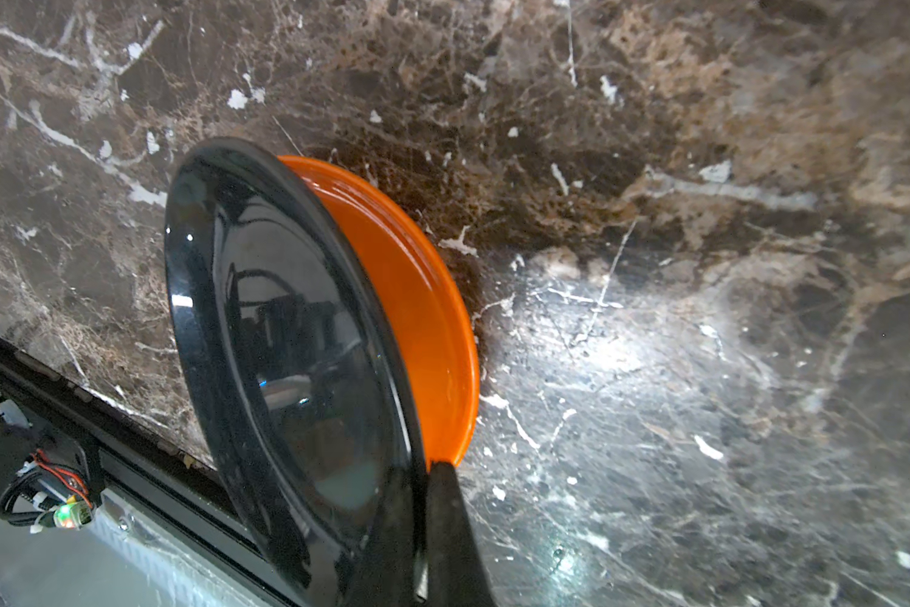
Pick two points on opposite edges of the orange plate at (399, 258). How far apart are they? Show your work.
Actual size: about 10.1 cm
Opposite edges: (341, 168), (472, 435)
Size in pixels = sqrt((472 - 341)^2 + (435 - 168)^2) = 297 px
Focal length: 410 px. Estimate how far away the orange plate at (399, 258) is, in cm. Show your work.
Distance from the camera = focal length * actual size / size in pixels = 410 * 10.1 / 297 = 13.9 cm
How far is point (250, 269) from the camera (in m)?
0.143
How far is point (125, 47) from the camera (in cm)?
19.3
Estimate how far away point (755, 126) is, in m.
0.109
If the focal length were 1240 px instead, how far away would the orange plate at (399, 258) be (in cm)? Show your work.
Distance from the camera = focal length * actual size / size in pixels = 1240 * 10.1 / 297 = 42.2 cm
